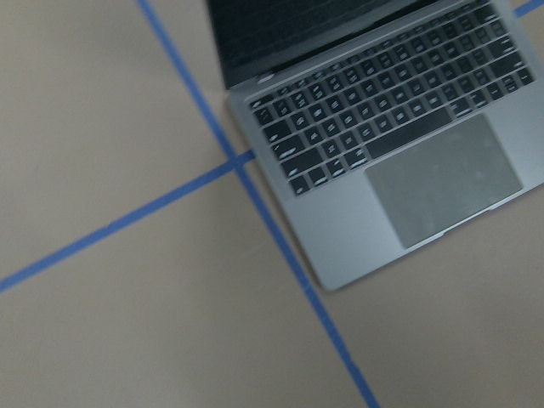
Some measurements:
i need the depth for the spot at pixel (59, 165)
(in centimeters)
36.5 cm

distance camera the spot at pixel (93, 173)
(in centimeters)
36.6 cm

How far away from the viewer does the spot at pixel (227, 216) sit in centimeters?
36.9 cm

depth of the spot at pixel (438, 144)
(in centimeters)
37.7 cm

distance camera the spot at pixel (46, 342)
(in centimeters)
35.4 cm

